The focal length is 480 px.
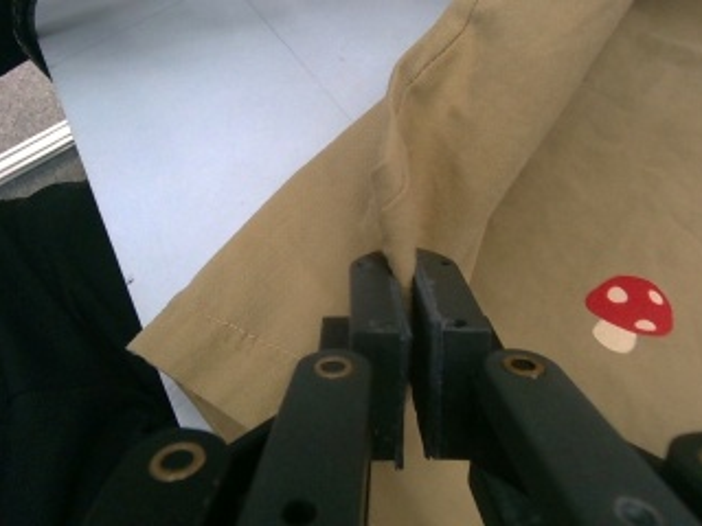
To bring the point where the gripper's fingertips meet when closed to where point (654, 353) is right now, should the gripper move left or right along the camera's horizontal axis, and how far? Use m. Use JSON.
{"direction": "right", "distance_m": 0.079}

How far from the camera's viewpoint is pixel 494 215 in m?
0.165

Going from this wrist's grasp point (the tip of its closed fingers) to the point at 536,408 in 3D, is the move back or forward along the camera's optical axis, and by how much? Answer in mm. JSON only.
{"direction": "back", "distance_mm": 52}

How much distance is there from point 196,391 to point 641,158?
0.169 metres

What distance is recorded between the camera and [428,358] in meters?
0.078

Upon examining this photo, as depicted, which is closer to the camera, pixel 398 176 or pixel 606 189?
pixel 398 176

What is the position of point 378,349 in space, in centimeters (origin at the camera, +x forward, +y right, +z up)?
(7.7, 0.4, -1.4)

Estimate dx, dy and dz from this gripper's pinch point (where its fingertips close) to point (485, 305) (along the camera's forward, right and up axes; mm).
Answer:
(39, 33, -7)

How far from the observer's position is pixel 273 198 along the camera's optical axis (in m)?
0.186

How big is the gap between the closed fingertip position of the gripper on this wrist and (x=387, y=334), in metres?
0.036

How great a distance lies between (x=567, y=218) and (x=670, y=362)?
0.054 metres

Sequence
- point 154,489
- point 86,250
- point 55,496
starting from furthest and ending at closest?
point 86,250
point 55,496
point 154,489

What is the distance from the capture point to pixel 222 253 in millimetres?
176

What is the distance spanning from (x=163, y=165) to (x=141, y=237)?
36mm

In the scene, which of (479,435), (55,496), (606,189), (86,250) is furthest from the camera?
(86,250)

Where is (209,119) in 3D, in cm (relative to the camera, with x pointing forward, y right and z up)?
(21.4, -6.3, 6.5)

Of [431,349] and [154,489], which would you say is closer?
[154,489]

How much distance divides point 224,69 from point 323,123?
6.4cm

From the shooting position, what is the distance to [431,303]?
83mm

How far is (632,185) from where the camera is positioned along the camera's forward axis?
6.40 inches

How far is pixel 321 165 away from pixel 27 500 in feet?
0.702

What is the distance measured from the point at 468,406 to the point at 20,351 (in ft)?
0.917

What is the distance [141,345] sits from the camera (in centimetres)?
16.2

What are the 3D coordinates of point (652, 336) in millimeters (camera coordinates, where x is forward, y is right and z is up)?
(140, 90, -22)

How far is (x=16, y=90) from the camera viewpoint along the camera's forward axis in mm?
1250

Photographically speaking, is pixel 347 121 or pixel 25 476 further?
pixel 25 476

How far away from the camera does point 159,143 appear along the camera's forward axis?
212 millimetres
